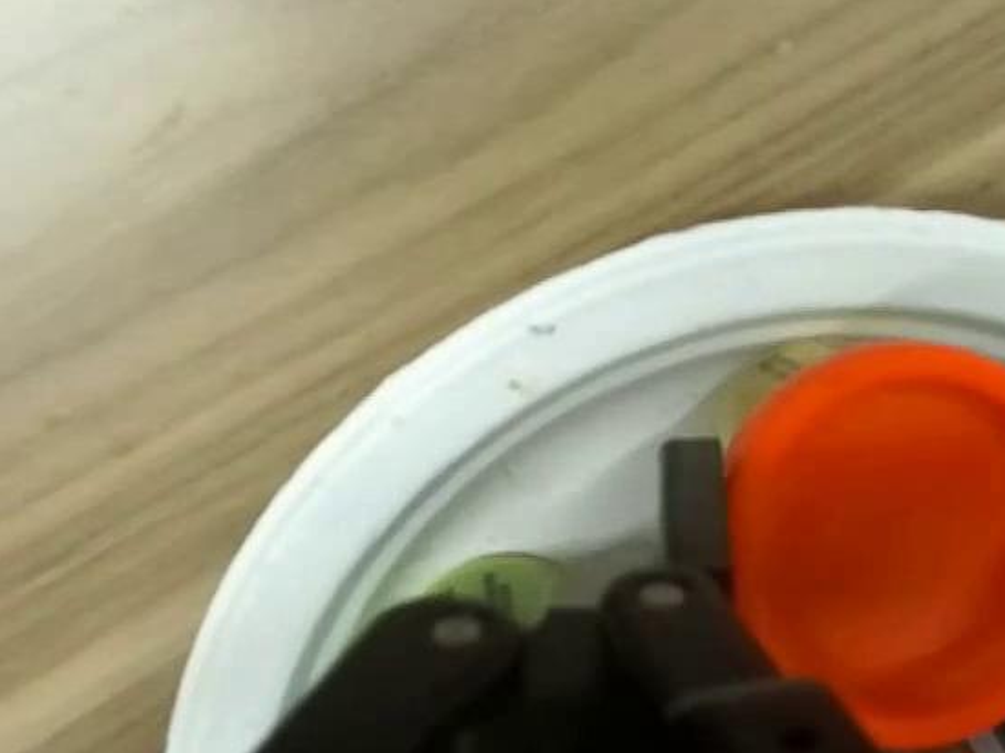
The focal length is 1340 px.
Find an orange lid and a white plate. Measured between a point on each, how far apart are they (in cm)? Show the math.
Orange lid: pixel (909, 465), depth ~ 16.7 cm
White plate: pixel (486, 461), depth ~ 21.3 cm
Gap in the image plane ~ 5.9 cm
Depth gap = 21.3 - 16.7 = 4.6 cm
Total distance = sqrt(gap in the image plane**2 + depth gap**2) = sqrt(5.9**2 + 4.6**2) = 7.5 cm
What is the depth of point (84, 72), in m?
0.21
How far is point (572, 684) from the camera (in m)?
0.12
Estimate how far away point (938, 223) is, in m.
0.21
